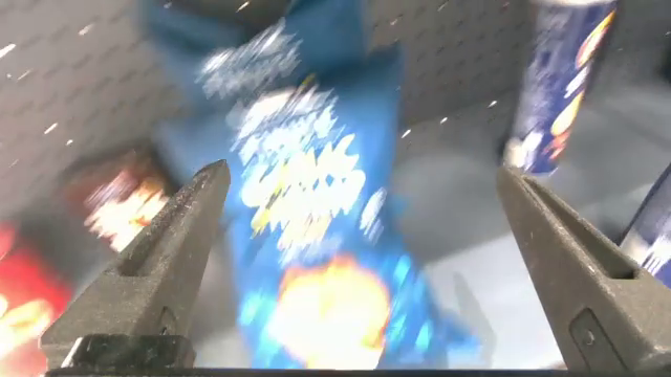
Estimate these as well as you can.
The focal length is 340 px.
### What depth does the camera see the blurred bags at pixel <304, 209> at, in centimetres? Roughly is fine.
Approx. 25 cm

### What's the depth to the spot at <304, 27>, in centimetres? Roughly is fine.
Approx. 25 cm

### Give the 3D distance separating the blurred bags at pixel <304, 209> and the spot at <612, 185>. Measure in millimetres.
Approx. 375 mm

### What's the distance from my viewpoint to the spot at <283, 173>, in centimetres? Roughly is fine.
Approx. 25 cm

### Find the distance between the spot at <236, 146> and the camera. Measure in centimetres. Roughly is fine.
Approx. 26 cm

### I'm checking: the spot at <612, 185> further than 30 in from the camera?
No

